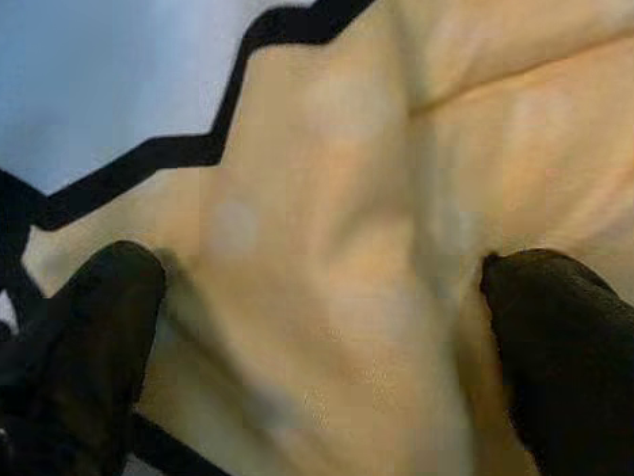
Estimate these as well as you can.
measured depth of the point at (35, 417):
5.9 centimetres.
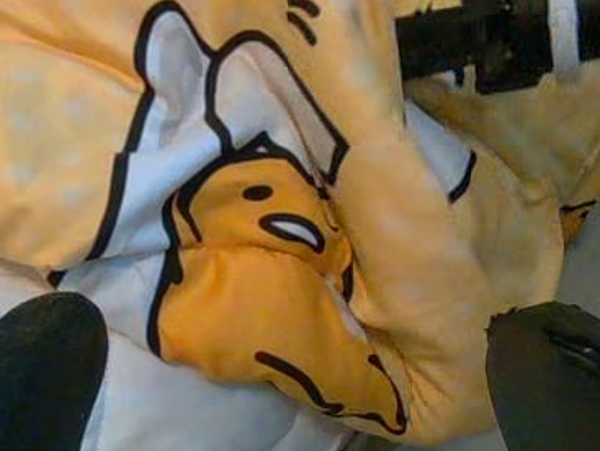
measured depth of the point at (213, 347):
28.2 centimetres.
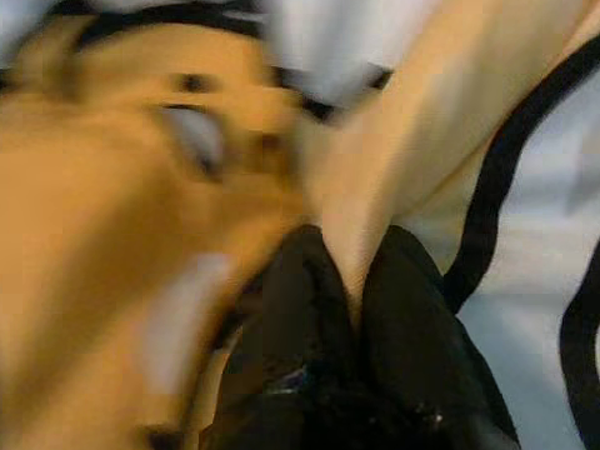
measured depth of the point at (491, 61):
8.4 centimetres.
